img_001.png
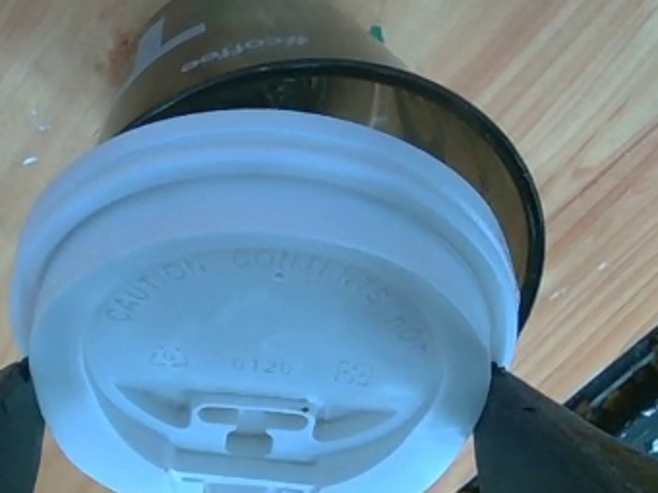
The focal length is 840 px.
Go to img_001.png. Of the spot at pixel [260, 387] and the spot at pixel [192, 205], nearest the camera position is the spot at pixel [192, 205].
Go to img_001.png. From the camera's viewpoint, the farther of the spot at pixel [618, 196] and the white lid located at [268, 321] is the spot at pixel [618, 196].
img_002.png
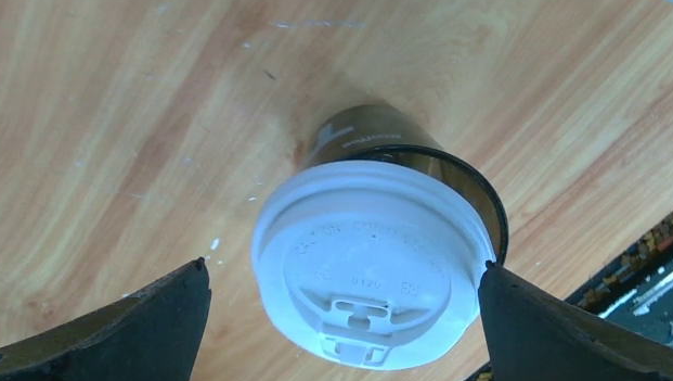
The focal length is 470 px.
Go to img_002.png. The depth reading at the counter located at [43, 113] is 23.8 centimeters.
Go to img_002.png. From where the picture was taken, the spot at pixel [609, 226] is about 28.4 centimeters away.
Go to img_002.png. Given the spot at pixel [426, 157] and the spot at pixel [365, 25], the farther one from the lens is the spot at pixel [365, 25].
